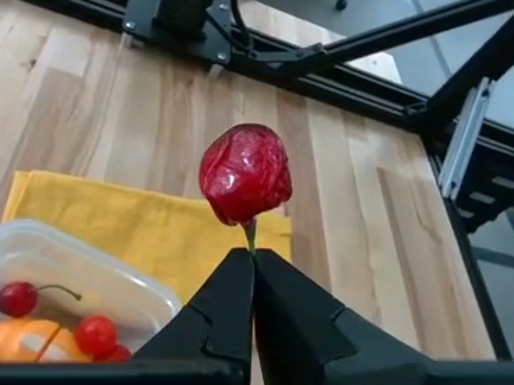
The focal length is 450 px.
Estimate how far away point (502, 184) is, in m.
0.697
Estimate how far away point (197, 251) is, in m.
0.377
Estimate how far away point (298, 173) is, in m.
0.496
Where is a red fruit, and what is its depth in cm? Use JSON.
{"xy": [95, 331], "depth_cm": 28.0}
